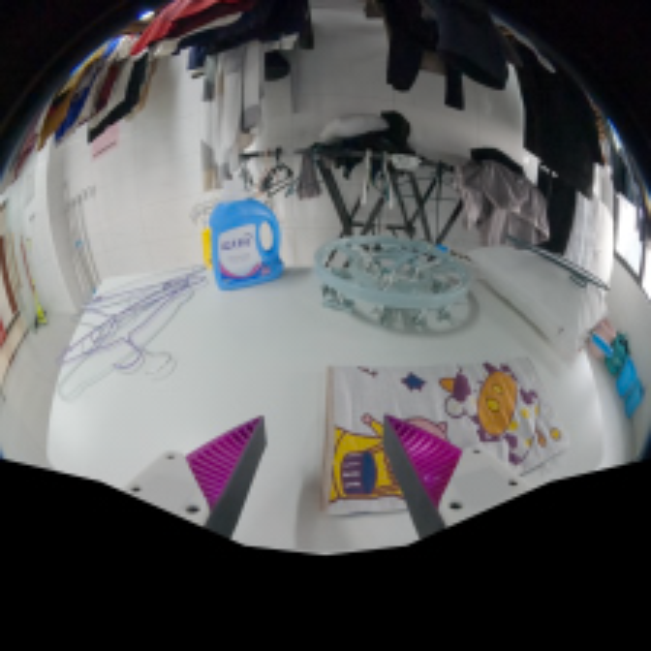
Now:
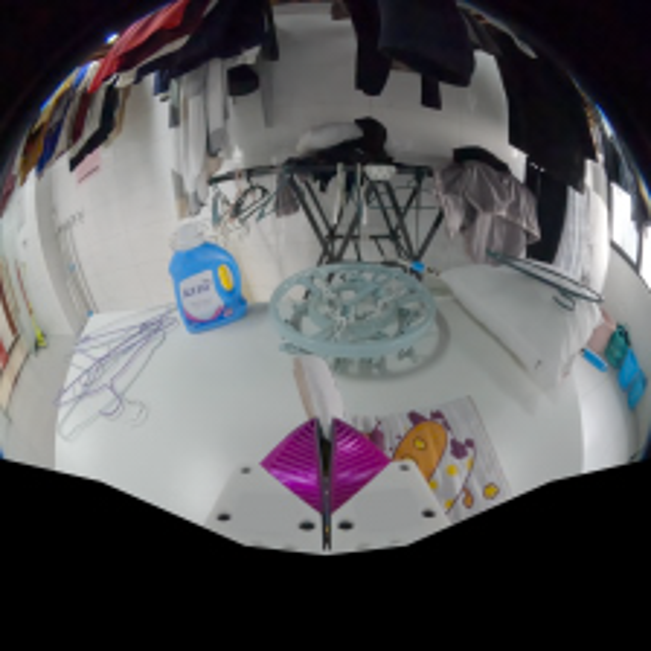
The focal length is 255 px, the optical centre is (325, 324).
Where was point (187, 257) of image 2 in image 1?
[230, 209]
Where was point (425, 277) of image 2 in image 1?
[449, 259]
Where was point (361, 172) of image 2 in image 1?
[388, 160]
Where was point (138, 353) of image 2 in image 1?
[161, 308]
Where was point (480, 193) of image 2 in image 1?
[497, 190]
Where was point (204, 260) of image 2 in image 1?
[248, 214]
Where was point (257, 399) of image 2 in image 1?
[304, 348]
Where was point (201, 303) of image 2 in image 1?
[239, 258]
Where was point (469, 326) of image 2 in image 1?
[494, 301]
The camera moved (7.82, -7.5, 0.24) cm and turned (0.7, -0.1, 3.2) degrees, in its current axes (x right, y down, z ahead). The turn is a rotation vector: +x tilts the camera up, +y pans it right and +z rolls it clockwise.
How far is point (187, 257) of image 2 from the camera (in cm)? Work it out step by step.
In image 1: (230, 209)
Lens distortion: too large to triangulate
Depth: about 43.4 cm
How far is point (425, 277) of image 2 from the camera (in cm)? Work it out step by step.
In image 1: (449, 259)
Lens distortion: too large to triangulate
Depth: about 71.4 cm
